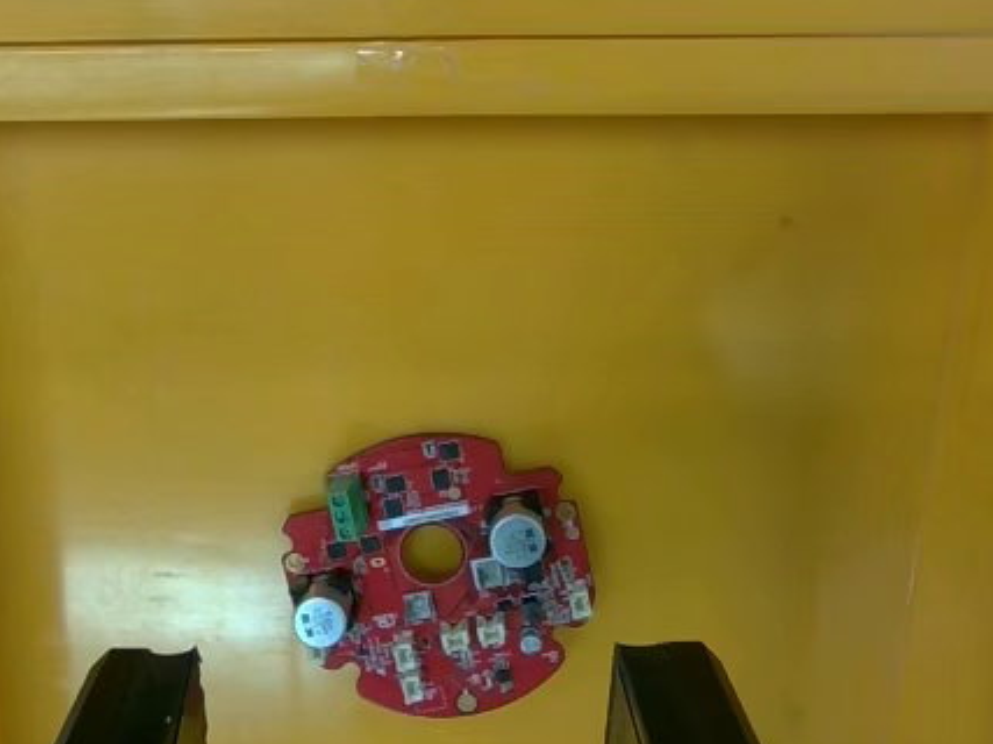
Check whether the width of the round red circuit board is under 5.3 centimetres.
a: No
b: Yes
a
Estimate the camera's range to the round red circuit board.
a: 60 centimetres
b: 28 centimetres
b
